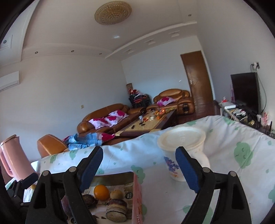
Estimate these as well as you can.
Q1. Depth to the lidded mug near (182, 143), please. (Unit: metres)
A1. 0.18 m from the camera.

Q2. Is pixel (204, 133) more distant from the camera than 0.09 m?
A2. yes

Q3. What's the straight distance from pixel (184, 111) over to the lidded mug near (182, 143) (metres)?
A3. roughly 3.06 m

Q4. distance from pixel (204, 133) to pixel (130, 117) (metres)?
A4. That's roughly 2.91 m.

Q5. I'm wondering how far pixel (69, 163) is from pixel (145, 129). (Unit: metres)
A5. ~1.27 m

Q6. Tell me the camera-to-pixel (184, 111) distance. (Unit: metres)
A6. Maybe 2.95 m.

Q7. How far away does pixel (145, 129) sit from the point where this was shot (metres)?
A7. 1.52 m, roughly.

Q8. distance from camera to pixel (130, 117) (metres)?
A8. 3.06 m.

